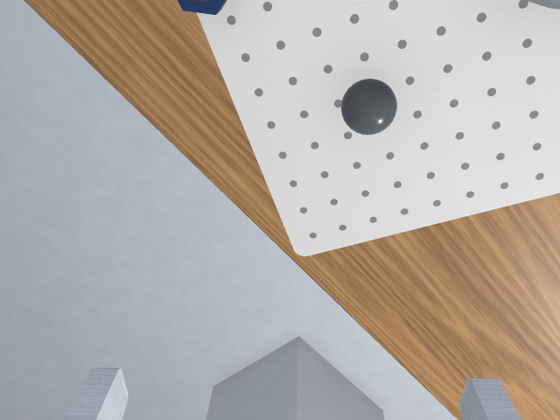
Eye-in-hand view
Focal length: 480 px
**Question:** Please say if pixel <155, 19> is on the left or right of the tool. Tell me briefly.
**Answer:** That's left.

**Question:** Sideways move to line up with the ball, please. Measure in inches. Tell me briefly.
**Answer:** About 1.9 inches to the right.

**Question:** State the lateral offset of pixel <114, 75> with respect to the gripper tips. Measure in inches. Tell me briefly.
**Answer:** 5.5 inches to the left to line up with pixel <114, 75>.

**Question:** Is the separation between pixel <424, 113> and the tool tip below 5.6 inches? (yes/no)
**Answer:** No

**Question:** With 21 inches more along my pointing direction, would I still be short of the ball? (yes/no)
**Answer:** No

